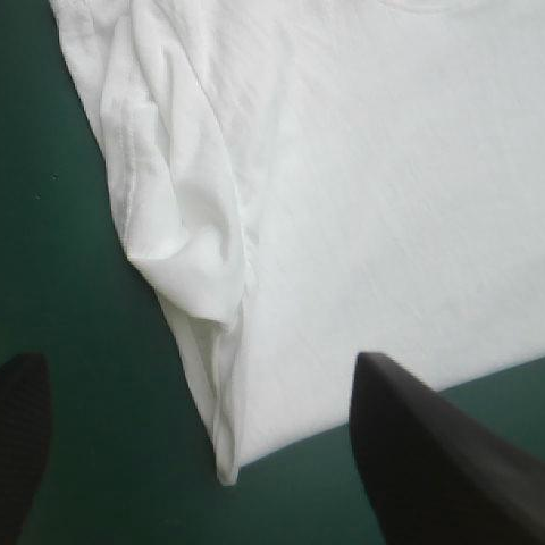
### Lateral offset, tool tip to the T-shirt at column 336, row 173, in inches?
3.0 inches to the right

